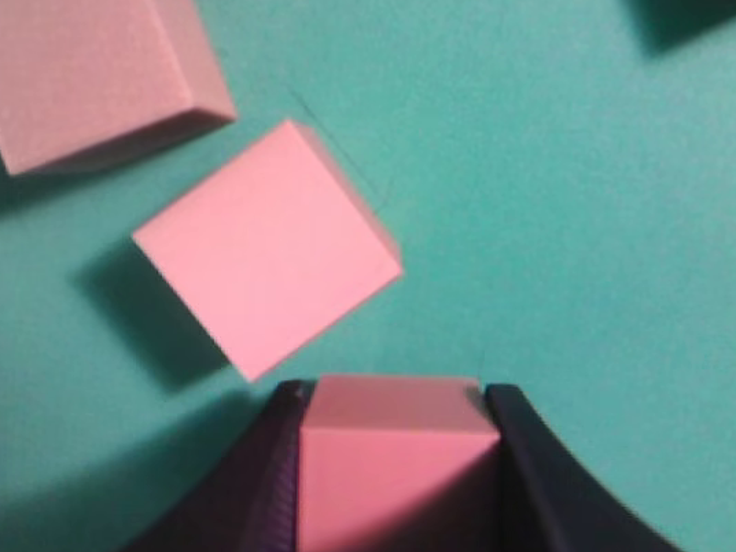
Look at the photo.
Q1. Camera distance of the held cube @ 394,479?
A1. Approximately 10.3 cm.

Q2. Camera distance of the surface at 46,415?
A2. Approximately 14.2 cm.

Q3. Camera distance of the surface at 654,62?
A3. Approximately 12.8 cm.

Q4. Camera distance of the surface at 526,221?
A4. Approximately 13.4 cm.

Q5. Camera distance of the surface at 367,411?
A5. Approximately 11.2 cm.

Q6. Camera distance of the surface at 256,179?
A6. Approximately 10.4 cm.

